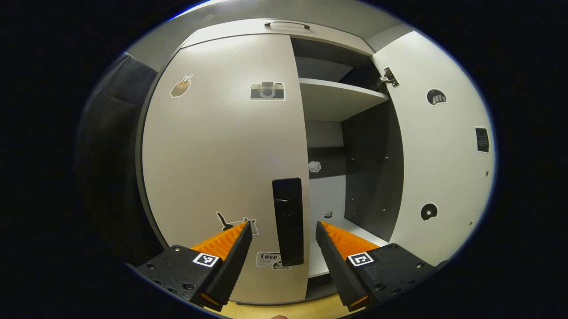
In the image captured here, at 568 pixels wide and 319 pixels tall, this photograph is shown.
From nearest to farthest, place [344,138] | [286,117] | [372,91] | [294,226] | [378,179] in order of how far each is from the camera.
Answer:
1. [294,226]
2. [286,117]
3. [372,91]
4. [378,179]
5. [344,138]

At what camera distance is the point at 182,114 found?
15.3 centimetres

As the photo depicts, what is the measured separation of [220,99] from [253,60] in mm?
97

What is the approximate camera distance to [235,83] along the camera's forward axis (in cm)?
16.4

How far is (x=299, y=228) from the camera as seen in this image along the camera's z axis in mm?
138

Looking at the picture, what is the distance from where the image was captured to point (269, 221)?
17.2cm

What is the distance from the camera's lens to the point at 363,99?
0.918ft

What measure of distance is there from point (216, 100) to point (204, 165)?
10.1 centimetres

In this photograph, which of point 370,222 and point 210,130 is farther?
point 370,222

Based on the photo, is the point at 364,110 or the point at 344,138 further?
the point at 344,138

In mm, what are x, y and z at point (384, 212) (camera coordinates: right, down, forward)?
(273, 157, 293)

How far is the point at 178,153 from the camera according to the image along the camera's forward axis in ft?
0.51

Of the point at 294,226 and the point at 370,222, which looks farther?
the point at 370,222

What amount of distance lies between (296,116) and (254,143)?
66 mm

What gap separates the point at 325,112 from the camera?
1.314 feet

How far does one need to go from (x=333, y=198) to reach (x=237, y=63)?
553 mm

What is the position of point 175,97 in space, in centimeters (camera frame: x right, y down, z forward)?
(-16.7, -11.3, 15.0)

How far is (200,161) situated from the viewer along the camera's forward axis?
6.27 inches

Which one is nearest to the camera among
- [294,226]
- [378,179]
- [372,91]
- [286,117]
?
[294,226]

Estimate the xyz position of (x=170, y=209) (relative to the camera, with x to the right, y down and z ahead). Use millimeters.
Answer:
(-170, 82, 151)

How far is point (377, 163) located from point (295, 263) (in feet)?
1.12

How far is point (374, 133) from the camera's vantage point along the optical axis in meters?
0.33

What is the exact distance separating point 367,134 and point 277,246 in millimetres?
396
